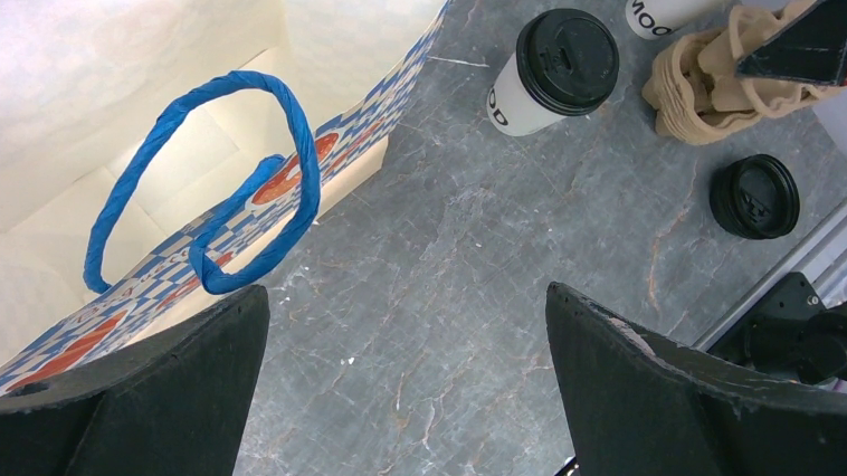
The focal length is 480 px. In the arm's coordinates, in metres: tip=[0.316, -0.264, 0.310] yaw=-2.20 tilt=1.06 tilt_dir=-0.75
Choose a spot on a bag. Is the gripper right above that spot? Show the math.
Bag: pixel (73, 45)
Going straight down, the gripper lands at: (338, 307)
Error right in the picture ≈ -0.152 m
Error up in the picture ≈ 0.132 m
Picture right, in the arm's axes = (cos(yaw), sin(yaw)) = (cos(-2.20), sin(-2.20)) = (-0.589, -0.808)
Picture up, in the arm's axes = (-sin(yaw), cos(yaw)) = (0.808, -0.589)
Move = error right × picture right + error up × picture up = -0.152 × (-0.589, -0.808) + 0.132 × (0.808, -0.589) = (0.196, 0.045) m
Goal = tip + move = (0.316, -0.264) + (0.196, 0.045) = (0.512, -0.219) m
Length of the move = √(0.196² + 0.045²) = 0.201 m
Lined up (within 0.02 m)? 0.201 ≥ 0.02, so no
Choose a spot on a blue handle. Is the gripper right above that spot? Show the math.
Blue handle: pixel (220, 283)
Going straight down, the gripper lands at: (338, 307)
Error right in the picture ≈ -0.052 m
Error up in the picture ≈ 0.002 m
Picture right, in the arm's axes = (cos(yaw), sin(yaw)) = (cos(-2.20), sin(-2.20)) = (-0.589, -0.808)
Picture up, in the arm's axes = (-sin(yaw), cos(yaw)) = (0.808, -0.589)
Move = error right × picture right + error up × picture up = -0.052 × (-0.589, -0.808) + 0.002 × (0.808, -0.589) = (0.032, 0.041) m
Goal = tip + move = (0.316, -0.264) + (0.032, 0.041) = (0.348, -0.223) m
Length of the move = √(0.032² + 0.041²) = 0.052 m
Lined up (within 0.02 m)? 0.052 ≥ 0.02, so no
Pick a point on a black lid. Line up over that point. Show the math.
Black lid: pixel (565, 47)
Going straight down, the gripper lands at: (338, 307)
Error right in the picture ≈ 0.168 m
Error up in the picture ≈ 0.203 m
Picture right, in the arm's axes = (cos(yaw), sin(yaw)) = (cos(-2.20), sin(-2.20)) = (-0.589, -0.808)
Picture up, in the arm's axes = (-sin(yaw), cos(yaw)) = (0.808, -0.589)
Move = error right × picture right + error up × picture up = 0.168 × (-0.589, -0.808) + 0.203 × (0.808, -0.589) = (0.065, -0.255) m
Goal = tip + move = (0.316, -0.264) + (0.065, -0.255) = (0.381, -0.519) m
Length of the move = √(0.065² + (-0.255)²) = 0.263 m
Already lined up (within 0.02 m)? 0.263 ≥ 0.02, so no
